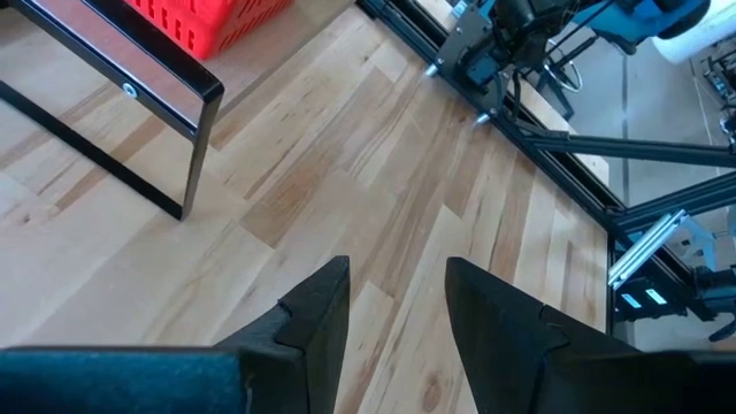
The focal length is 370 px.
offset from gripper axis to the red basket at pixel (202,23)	left by 3.3 inches, up by 3.0 inches
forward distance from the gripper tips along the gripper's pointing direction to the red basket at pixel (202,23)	3.2 inches
